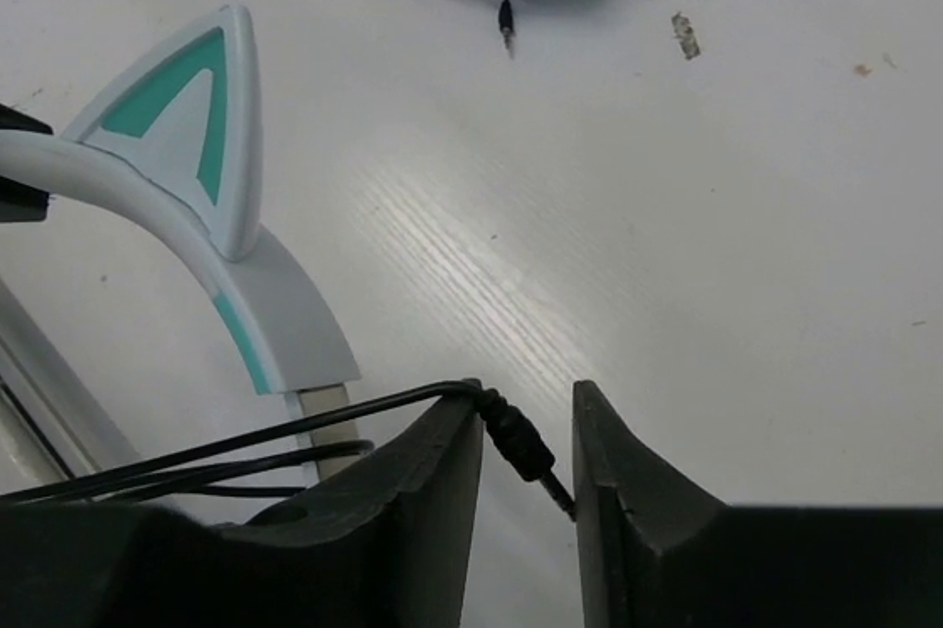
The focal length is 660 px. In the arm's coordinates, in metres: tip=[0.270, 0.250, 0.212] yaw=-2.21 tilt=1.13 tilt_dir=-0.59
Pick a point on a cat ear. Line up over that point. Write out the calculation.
Cat ear: pixel (179, 115)
Spot straight below the gripper: (575, 442)
Offset right in the image ≈ -0.069 m
Offset up in the image ≈ 0.053 m
Image right, in the arm's axes = (cos(yaw), sin(yaw)) = (cos(-2.21), sin(-2.21)) = (-0.597, -0.803)
Image up, in the arm's axes = (-sin(yaw), cos(yaw)) = (0.803, -0.597)
Move = offset right * image right + offset up * image up = -0.069 * (-0.597, -0.803) + 0.053 * (0.803, -0.597) = (0.084, 0.024) m
Goal = tip + move = (0.270, 0.250) + (0.084, 0.024) = (0.354, 0.274) m
Length of the move = sqrt(0.084^2 + 0.024^2) = 0.087 m
Lined up to begin with (within 0.02 m)? 0.087 >= 0.02, so no
